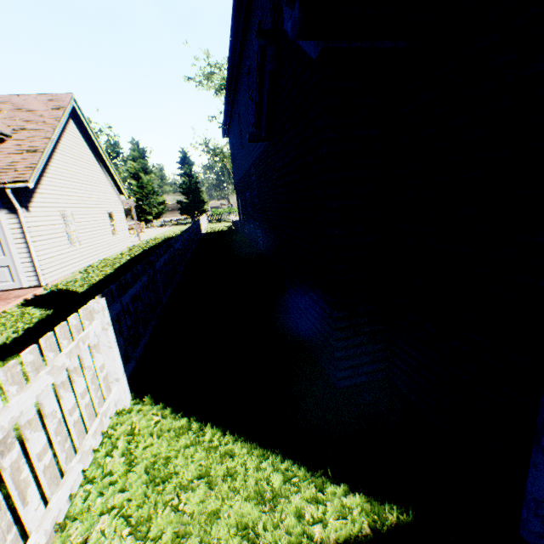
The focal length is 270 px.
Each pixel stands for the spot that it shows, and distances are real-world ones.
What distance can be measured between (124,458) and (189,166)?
1921 inches

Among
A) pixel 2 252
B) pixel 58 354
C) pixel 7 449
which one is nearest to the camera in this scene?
pixel 7 449

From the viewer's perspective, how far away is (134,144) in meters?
42.1

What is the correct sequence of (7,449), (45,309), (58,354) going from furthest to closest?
1. (45,309)
2. (58,354)
3. (7,449)

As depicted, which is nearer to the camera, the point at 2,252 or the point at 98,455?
the point at 98,455

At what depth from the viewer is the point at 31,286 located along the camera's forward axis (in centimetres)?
993

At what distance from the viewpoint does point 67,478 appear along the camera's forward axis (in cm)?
202

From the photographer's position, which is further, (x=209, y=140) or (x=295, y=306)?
(x=209, y=140)

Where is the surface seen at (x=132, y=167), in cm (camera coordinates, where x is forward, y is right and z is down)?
(4238, -2178, -1622)

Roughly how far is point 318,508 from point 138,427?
6.33 feet

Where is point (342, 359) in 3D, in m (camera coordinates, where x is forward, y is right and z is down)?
(2.84, 0.73, 0.91)

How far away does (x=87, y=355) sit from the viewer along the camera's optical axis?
2.60 meters

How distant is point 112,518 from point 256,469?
1123 millimetres

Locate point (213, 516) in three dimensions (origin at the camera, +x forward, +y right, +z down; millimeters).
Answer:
(1945, -416, 1748)

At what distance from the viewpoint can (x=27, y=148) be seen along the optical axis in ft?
32.2

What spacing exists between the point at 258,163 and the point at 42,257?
829 centimetres

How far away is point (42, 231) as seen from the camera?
32.2 ft

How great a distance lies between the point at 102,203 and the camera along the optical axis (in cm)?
1541

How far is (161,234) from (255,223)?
20.9 metres

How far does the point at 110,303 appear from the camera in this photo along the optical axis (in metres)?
3.26

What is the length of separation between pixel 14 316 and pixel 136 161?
4283 cm

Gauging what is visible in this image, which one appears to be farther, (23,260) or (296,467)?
(23,260)

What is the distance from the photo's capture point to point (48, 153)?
402 inches
